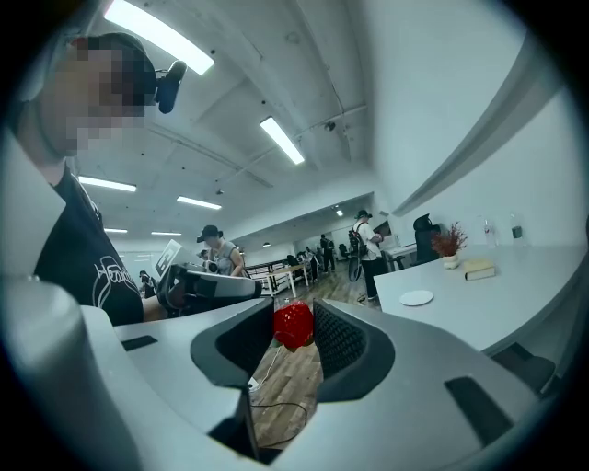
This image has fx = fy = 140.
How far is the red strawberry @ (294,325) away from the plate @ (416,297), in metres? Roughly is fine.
~0.7 metres.
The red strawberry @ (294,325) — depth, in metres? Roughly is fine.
~0.1 metres.
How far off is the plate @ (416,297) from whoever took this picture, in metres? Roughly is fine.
~0.5 metres.
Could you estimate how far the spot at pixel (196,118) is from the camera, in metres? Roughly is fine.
~1.7 metres.
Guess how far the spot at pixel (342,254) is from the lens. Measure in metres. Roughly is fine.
~4.8 metres.
